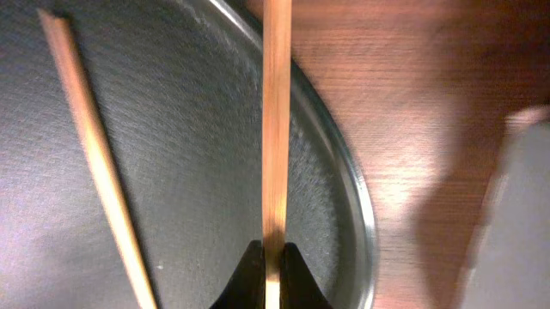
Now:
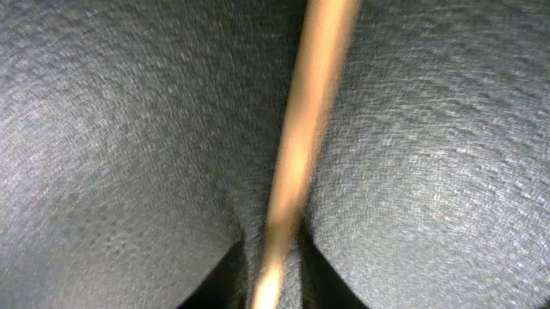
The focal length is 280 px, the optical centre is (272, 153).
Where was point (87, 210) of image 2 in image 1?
[63, 239]
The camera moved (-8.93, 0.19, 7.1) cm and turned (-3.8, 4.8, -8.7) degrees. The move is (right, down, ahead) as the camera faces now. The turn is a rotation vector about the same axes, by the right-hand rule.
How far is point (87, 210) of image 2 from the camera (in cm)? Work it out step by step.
Same point in image 1: (63, 239)
Lens distortion: small
With the camera's turn undone = (63, 239) rotated by (3.8, -4.8, 8.7) degrees = (17, 189)
Parallax in x = 17 - 87 = -70 px
Pixels from centre = 17 - 272 = -255 px
Depth = (focal length · move right - pixels from centre · move ahead) / parallax = (280 · (-8.93) - (-255) · 7.1) / (-70) = (-2500.4 - (-1810.5)) / (-70) = -689.9 / (-70) = 9.9 cm
